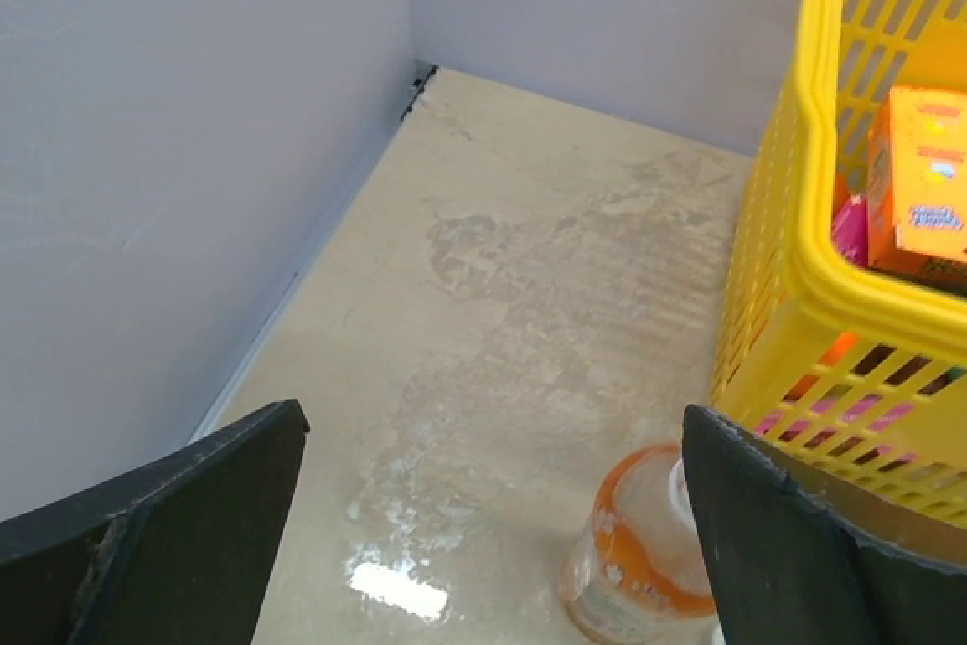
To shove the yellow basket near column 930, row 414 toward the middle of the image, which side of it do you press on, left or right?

right

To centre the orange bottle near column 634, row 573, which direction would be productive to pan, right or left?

right

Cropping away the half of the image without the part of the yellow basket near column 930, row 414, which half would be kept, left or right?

right

